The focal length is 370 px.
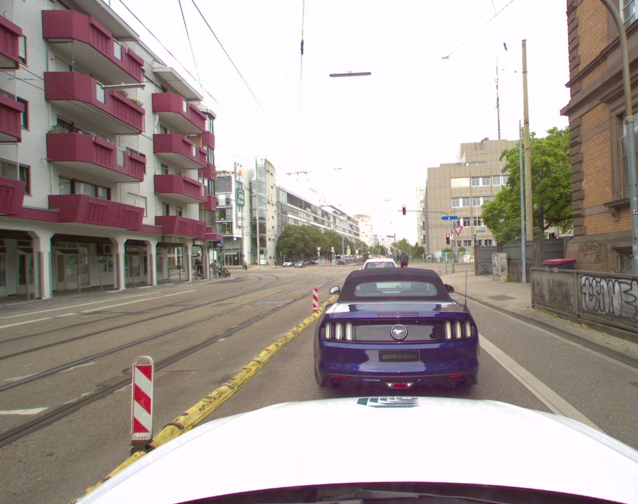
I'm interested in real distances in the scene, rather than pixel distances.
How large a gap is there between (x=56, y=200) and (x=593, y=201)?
22.0m

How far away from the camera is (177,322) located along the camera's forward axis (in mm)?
10237

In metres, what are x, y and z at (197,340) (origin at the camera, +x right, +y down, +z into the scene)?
(-2.21, 1.67, 7.55)

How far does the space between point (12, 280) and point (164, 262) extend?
1419cm

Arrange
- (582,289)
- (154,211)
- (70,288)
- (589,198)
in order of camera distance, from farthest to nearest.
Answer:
(154,211) > (70,288) > (589,198) > (582,289)

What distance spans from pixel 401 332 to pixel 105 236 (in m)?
22.9

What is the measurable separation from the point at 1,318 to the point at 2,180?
16.9 feet

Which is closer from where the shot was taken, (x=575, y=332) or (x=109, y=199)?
(x=575, y=332)

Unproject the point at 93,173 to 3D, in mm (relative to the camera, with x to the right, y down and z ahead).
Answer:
(-11235, -3979, 21515)

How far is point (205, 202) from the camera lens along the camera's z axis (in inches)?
1230

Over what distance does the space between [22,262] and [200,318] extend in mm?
17184

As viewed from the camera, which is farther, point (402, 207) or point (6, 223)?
point (402, 207)

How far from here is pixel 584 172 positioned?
34.5 feet

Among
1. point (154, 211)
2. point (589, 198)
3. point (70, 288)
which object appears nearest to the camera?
point (589, 198)

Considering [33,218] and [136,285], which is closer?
[33,218]

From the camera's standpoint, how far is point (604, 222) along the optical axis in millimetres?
9644

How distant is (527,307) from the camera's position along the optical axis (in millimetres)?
8759

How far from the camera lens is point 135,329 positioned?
9.36 metres

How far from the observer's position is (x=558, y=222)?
92.1 feet

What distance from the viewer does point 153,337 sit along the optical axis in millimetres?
8331

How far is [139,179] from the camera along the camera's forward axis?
22963mm

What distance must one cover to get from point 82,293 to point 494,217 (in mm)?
25482

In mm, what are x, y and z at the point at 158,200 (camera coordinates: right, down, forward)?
(-10664, -3471, 28066)
